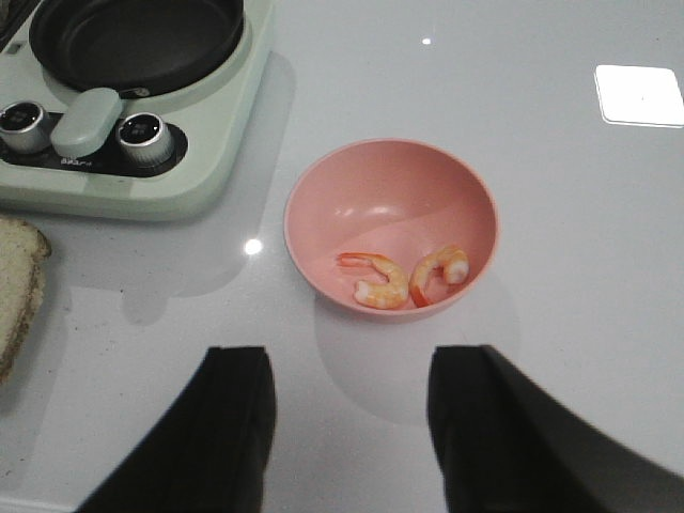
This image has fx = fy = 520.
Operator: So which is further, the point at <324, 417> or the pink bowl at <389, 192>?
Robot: the pink bowl at <389, 192>
